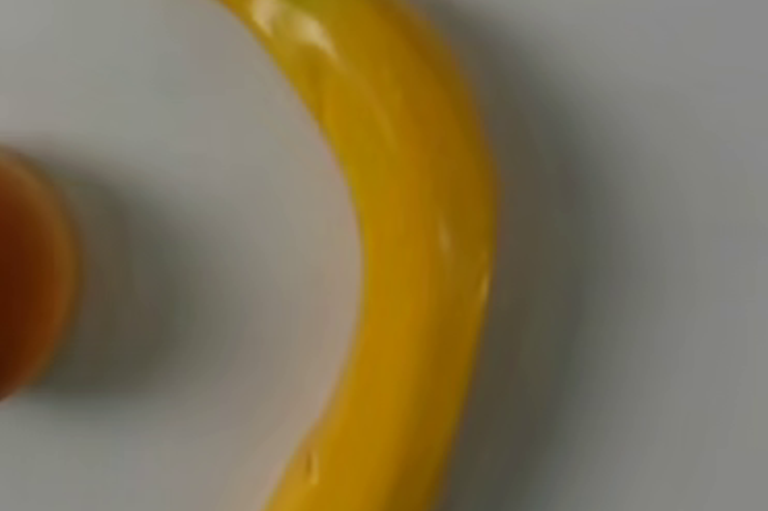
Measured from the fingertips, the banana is 15 centimeters away.
